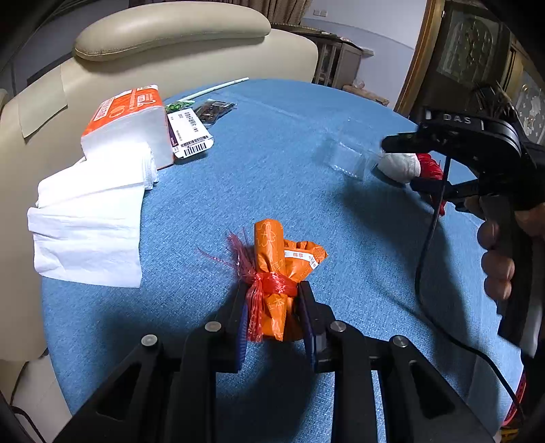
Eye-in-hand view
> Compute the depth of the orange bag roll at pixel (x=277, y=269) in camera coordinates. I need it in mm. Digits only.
111
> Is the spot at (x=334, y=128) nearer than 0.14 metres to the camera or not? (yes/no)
No.
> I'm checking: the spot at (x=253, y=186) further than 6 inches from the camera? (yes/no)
Yes.
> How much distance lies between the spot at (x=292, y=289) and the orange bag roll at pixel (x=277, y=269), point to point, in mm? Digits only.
13
